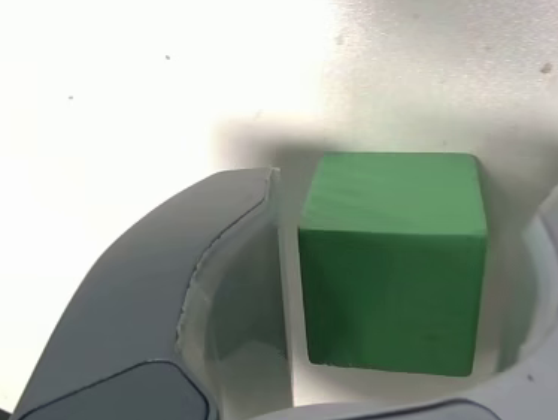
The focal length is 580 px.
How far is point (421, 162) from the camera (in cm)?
14.9
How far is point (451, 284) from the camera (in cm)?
12.6
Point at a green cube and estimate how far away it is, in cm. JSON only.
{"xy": [394, 262], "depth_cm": 12.7}
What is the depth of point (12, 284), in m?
0.214
